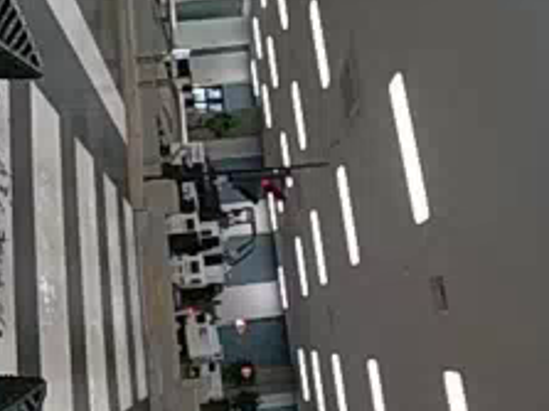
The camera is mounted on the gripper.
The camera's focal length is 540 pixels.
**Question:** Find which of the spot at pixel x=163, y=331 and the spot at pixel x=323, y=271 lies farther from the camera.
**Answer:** The spot at pixel x=323, y=271

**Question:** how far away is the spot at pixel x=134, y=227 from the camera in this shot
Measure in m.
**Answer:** 6.47 metres

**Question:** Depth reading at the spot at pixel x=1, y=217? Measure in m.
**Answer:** 2.59 metres

